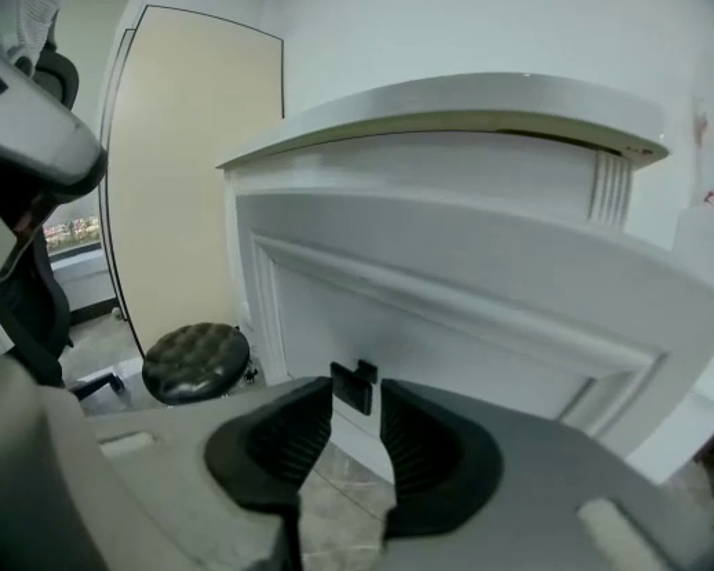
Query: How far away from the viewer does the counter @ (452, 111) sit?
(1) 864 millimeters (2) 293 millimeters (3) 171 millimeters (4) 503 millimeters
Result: (3) 171 millimeters
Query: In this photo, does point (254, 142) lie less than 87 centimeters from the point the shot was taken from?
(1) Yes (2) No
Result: (1) Yes
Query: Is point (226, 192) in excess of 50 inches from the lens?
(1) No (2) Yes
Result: (1) No
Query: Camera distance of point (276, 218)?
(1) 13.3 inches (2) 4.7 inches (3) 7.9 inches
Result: (2) 4.7 inches
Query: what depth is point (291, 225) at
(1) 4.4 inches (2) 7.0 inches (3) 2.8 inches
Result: (1) 4.4 inches
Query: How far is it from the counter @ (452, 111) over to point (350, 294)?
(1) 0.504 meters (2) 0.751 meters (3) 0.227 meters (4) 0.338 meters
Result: (3) 0.227 meters
